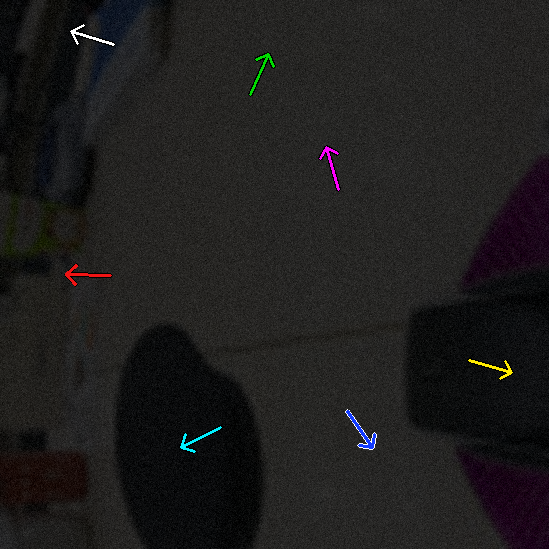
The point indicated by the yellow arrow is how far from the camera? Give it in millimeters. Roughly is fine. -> 131 mm
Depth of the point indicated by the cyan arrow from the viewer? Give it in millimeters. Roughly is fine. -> 366 mm
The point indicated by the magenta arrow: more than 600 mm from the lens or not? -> no
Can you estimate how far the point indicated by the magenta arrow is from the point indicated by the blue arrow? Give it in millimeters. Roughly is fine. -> 171 mm
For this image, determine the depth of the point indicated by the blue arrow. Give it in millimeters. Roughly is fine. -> 235 mm
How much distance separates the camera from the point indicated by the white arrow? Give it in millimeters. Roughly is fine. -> 2530 mm
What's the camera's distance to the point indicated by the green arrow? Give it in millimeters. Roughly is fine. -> 356 mm
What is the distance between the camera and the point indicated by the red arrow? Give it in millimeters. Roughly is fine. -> 703 mm
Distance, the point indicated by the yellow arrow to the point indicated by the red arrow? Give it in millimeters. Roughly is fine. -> 684 mm
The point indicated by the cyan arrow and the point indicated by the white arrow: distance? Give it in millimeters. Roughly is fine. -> 2899 mm
